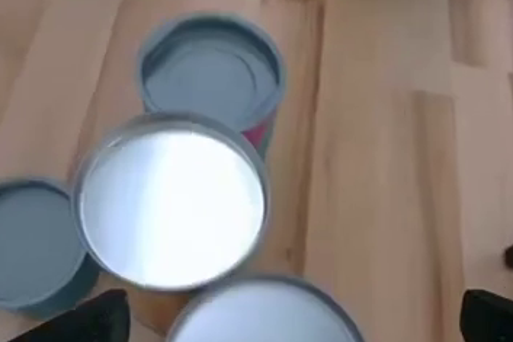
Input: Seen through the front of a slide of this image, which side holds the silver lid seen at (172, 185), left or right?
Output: left
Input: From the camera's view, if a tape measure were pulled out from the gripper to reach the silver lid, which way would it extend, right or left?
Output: left
